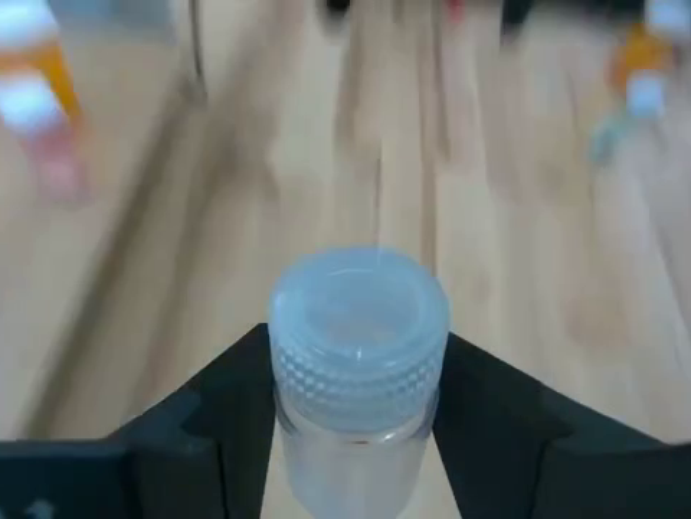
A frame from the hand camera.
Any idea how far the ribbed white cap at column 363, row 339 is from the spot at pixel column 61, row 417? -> Roughly 23.9 centimeters.
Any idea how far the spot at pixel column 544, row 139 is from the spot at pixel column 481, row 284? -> Roughly 18.1 centimeters.
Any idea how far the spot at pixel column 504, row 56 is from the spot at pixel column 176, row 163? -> Roughly 35.8 centimeters.
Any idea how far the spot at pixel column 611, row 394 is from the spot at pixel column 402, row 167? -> Roughly 21.5 centimeters.
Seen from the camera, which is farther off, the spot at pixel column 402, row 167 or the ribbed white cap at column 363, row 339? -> The spot at pixel column 402, row 167.
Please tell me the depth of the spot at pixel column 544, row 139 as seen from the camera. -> Roughly 43.5 centimeters.
